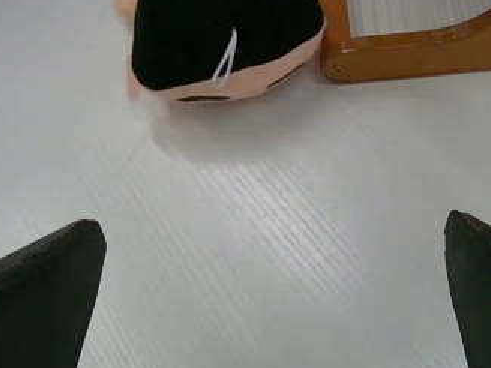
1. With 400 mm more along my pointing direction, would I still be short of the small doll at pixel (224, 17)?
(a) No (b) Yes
a
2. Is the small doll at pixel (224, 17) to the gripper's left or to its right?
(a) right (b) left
b
